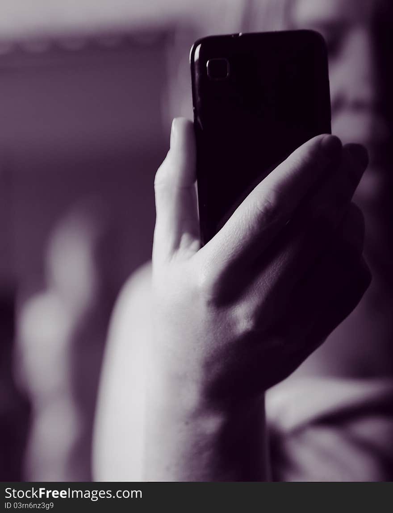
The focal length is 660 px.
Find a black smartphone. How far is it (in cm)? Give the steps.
Position in the image: (252, 112)
Edge pixels: (202, 243), (290, 31)
Apparent size = √((290 - 202)² + (243 - 31)²) = 230 px
Physical size ≈ 10.7 cm
Distance = focal length × physical size / apparent size = 660 × 10.7 / 230 = 30.7 cm
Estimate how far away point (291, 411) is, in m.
0.39
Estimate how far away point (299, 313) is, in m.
0.30
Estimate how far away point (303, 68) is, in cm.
30.8
